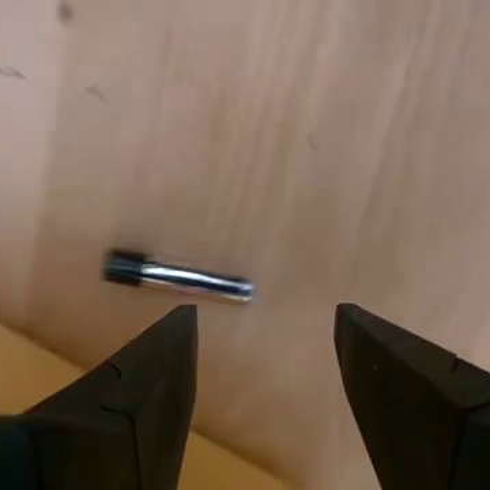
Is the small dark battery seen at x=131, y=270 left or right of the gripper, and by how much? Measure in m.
Left by 0.040 m
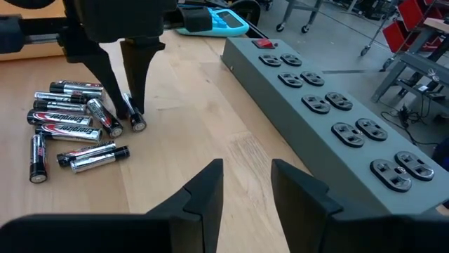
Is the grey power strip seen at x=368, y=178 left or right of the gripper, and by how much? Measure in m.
Right by 0.108 m
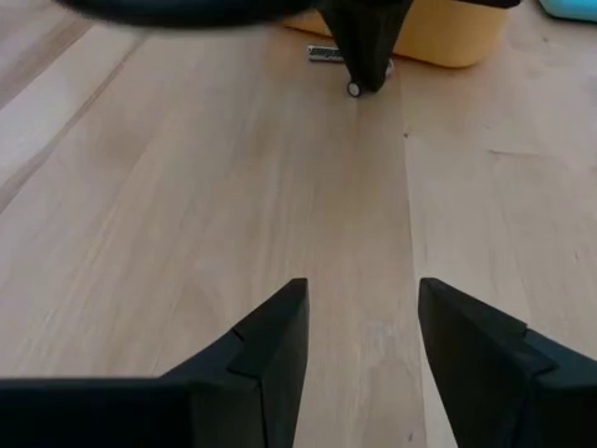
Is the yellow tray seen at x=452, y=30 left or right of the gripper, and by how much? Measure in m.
Right by 0.069 m
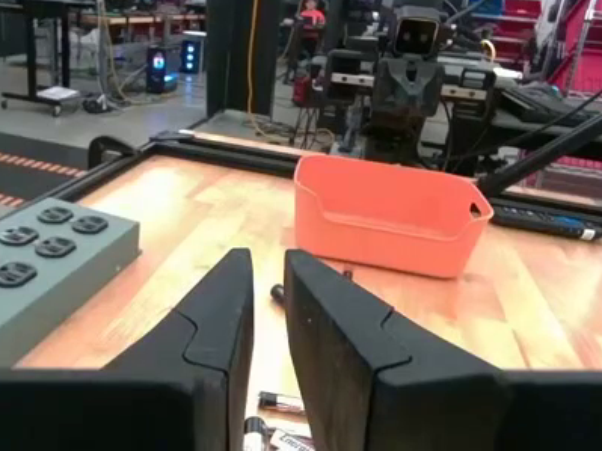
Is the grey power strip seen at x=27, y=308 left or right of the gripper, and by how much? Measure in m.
Left by 0.154 m
